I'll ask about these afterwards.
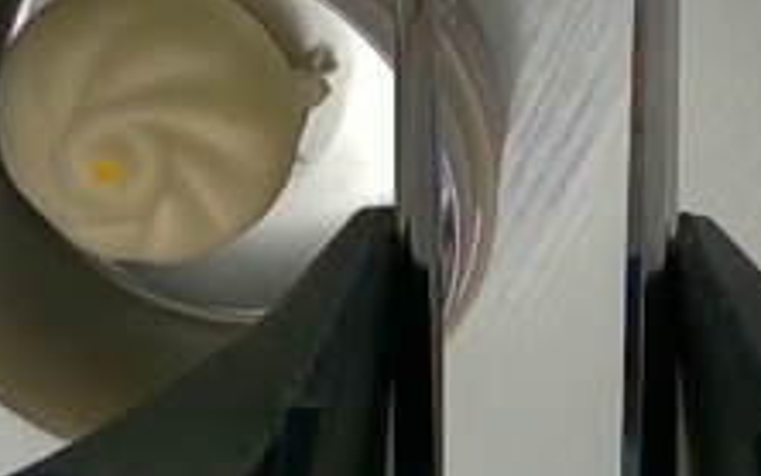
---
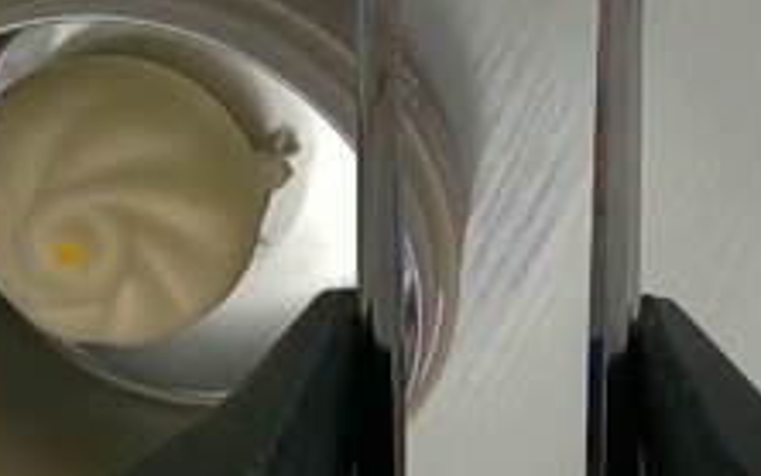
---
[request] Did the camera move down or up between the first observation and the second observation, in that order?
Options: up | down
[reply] up
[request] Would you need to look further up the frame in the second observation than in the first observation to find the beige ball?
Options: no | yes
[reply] no
